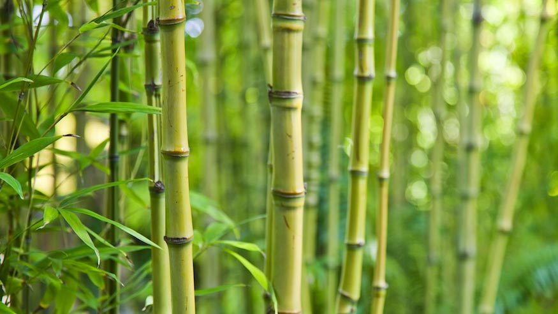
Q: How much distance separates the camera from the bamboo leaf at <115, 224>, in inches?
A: 35.8
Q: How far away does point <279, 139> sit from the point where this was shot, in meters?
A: 1.050
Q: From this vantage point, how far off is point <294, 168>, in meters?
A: 1.059
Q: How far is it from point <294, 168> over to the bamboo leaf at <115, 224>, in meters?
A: 0.254
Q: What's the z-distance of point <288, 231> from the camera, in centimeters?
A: 108.0
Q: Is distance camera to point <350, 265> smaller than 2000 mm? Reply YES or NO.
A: YES
